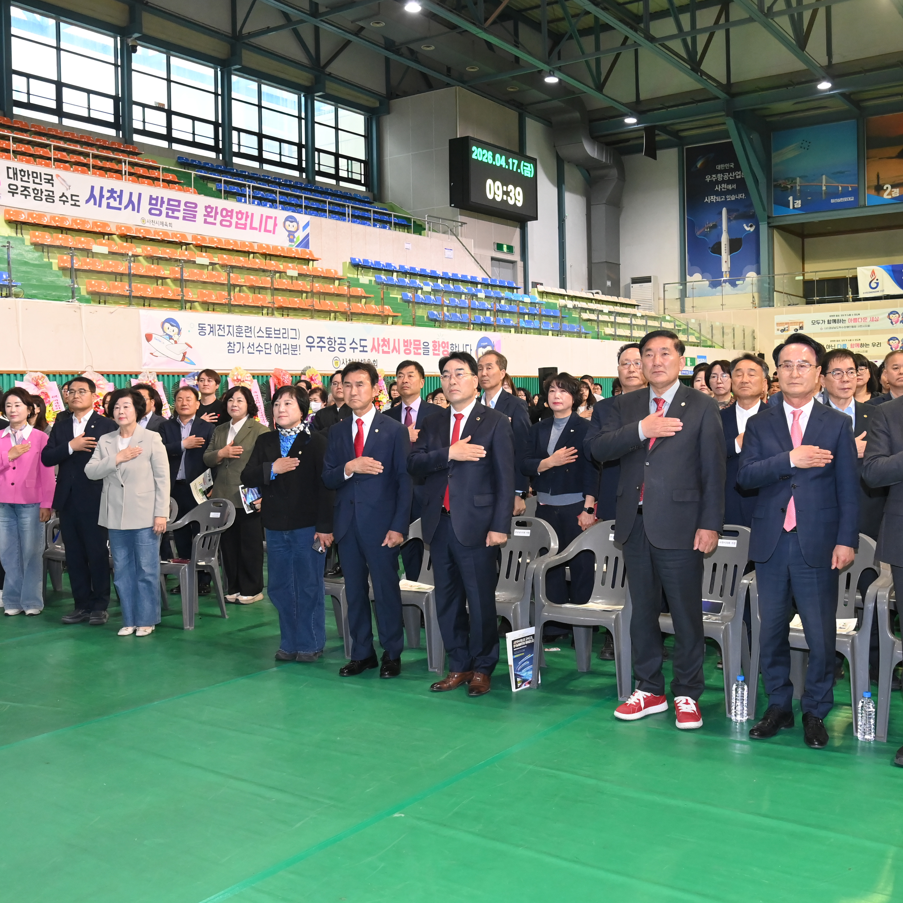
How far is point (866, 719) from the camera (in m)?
3.84
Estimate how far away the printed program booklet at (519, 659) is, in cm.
470.9
